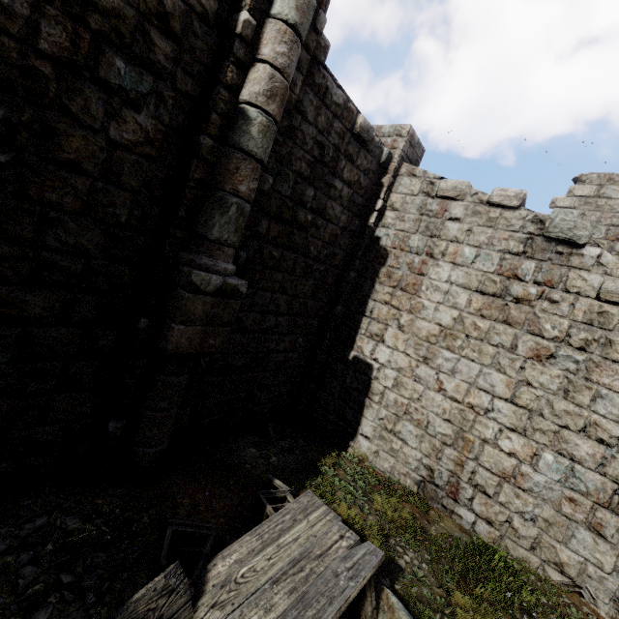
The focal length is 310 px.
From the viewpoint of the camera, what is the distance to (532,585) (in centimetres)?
531

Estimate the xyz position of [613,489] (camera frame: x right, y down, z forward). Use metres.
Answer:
(5.14, 3.05, 5.23)

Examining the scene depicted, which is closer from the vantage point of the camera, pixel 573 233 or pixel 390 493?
pixel 573 233

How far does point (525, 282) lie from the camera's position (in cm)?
627

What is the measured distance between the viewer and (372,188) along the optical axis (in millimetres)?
8102

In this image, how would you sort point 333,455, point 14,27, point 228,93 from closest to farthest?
point 14,27 → point 228,93 → point 333,455

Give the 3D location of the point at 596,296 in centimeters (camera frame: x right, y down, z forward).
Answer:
(523, -24, 564)

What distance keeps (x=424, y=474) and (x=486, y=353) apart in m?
3.03

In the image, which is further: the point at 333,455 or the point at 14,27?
the point at 333,455

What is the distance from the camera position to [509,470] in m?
6.04

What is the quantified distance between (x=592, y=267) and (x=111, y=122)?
797 centimetres

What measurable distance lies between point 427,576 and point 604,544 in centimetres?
316

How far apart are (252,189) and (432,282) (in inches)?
187

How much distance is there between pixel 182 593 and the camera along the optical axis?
305 centimetres

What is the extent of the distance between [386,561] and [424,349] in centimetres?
412

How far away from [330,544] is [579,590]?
515 centimetres

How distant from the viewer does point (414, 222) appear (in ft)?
25.5

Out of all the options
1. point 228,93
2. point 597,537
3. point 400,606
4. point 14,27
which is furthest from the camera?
point 597,537

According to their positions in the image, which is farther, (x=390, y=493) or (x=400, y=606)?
(x=390, y=493)

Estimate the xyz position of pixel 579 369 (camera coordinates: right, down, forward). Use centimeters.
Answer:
(493, 110, 564)

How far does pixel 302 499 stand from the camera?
4453mm

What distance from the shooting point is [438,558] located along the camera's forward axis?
17.3 feet

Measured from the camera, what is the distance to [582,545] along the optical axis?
535 centimetres
